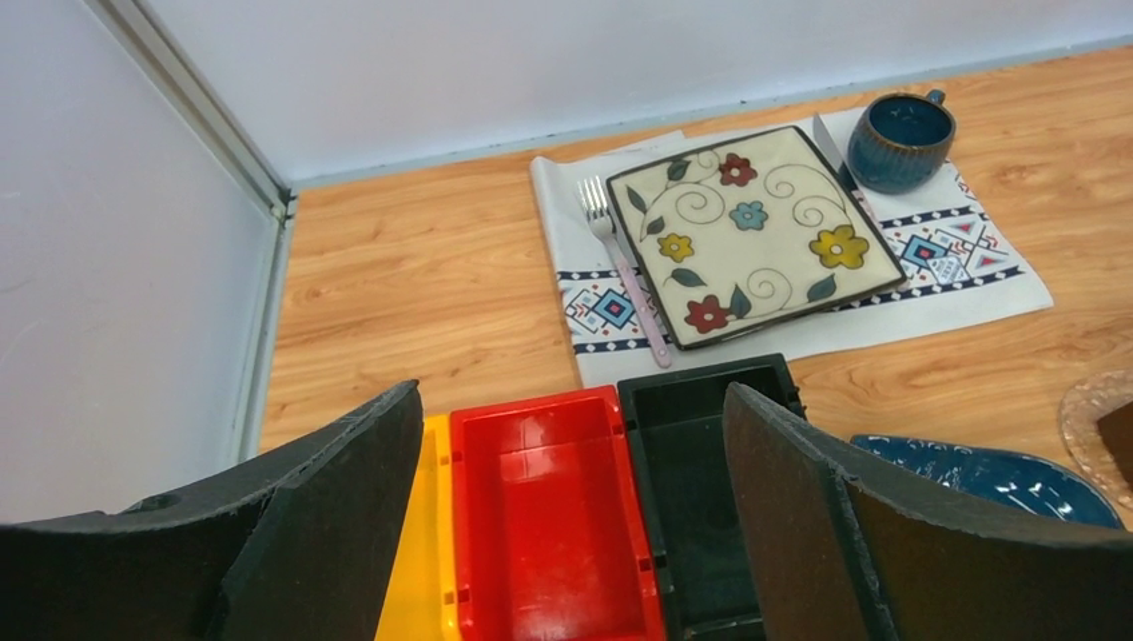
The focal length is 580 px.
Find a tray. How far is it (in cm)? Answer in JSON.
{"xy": [760, 247], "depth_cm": 53.4}
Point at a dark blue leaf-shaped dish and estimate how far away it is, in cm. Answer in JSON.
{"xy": [1017, 480], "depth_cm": 39.4}
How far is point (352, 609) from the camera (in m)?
0.10
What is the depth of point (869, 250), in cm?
51.2
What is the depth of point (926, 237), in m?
0.53
